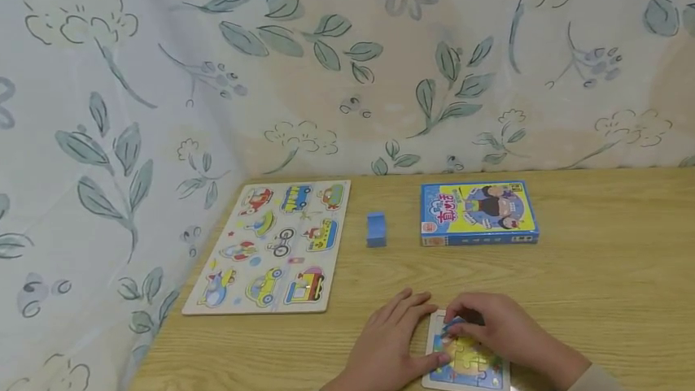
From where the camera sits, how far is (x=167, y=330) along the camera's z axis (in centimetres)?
64.5

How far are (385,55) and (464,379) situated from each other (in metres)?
0.51

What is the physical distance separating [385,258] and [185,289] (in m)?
0.33

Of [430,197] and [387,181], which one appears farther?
[387,181]

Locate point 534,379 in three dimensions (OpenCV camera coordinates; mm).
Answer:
(224, 244, 451)

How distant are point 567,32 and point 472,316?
468 mm

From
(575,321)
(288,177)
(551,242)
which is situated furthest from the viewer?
(288,177)

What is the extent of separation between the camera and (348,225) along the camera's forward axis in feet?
2.32

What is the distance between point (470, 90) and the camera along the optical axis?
58.3cm

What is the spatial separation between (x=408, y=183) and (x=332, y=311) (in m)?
0.32

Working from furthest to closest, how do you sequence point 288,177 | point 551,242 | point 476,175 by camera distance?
1. point 288,177
2. point 476,175
3. point 551,242

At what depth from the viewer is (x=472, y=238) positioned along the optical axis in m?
0.61

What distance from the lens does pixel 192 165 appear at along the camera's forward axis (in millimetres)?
705

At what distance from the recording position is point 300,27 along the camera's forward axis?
0.55 meters

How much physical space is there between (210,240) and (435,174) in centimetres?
44.2

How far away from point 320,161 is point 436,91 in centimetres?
29.2

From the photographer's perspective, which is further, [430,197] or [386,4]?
[430,197]

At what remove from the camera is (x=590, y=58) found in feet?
1.68

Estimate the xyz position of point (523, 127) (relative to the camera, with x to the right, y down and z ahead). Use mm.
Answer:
(311, -133, 633)

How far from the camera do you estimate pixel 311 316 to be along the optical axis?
604 millimetres

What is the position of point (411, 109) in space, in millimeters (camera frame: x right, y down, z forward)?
(112, -167, 646)

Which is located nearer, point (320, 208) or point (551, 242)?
point (551, 242)

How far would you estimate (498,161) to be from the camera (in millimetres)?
705
